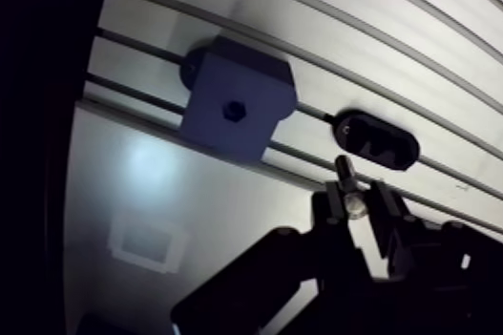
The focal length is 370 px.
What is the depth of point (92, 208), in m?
0.398
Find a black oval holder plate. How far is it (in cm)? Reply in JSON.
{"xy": [368, 137], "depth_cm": 37.5}
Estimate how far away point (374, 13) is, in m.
0.323
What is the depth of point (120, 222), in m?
0.412
